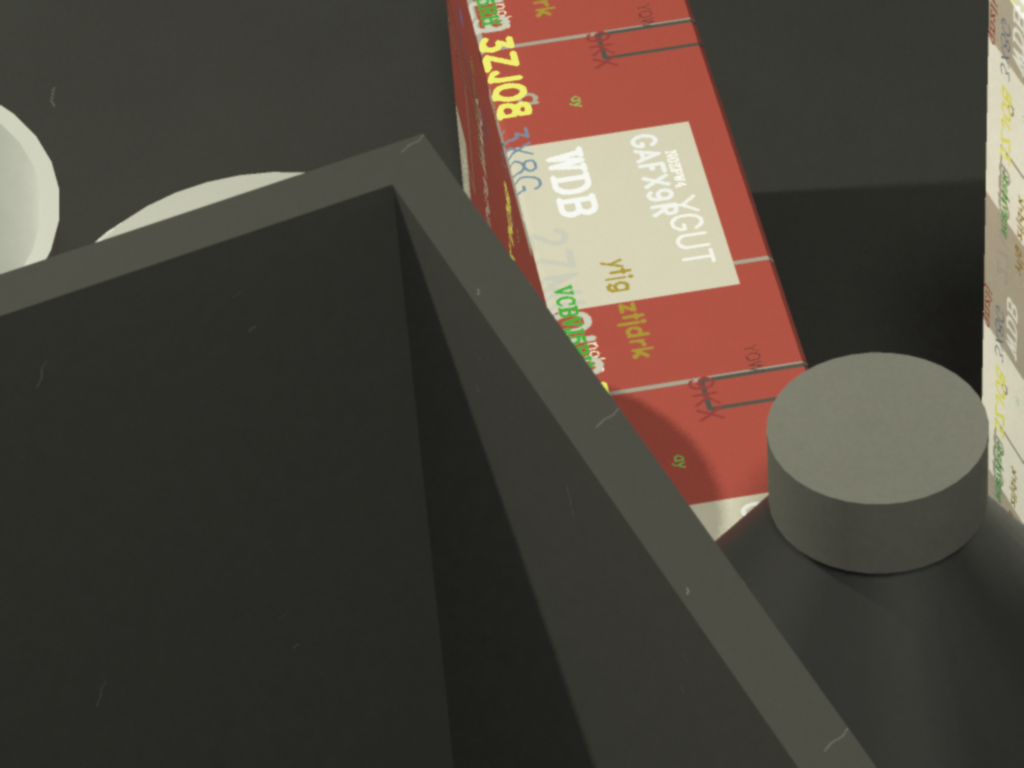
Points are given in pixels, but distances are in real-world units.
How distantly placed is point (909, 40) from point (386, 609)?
1.158 feet

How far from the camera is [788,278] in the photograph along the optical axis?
80.3 centimetres

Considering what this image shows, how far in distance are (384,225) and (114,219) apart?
13.58 inches

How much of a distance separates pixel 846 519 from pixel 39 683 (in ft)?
0.38

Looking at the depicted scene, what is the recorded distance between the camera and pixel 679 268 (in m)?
0.68

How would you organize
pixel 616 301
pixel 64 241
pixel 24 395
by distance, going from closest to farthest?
1. pixel 24 395
2. pixel 616 301
3. pixel 64 241

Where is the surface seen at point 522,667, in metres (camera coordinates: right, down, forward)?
(0.001, 0.034, 0.503)

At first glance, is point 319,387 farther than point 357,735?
No

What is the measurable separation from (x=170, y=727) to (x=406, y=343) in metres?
0.06

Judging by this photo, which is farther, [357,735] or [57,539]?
[357,735]

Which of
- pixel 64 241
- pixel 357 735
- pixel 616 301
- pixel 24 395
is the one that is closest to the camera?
pixel 24 395

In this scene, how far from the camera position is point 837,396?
0.58 meters

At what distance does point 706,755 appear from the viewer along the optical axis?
1.457 ft

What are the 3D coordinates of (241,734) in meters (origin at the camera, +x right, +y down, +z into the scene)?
(-0.034, 0.044, 0.532)

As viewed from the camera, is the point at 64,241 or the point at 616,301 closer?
the point at 616,301

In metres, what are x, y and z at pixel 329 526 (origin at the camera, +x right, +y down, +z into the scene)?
(-0.022, 0.017, 0.516)

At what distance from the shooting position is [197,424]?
49.6 centimetres

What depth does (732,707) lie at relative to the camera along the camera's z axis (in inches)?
16.92

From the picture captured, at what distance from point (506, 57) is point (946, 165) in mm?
132

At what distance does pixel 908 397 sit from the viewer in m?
0.58

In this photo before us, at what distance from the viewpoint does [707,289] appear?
0.68 meters

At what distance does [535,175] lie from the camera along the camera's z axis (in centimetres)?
70.1

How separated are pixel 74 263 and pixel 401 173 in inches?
1.54
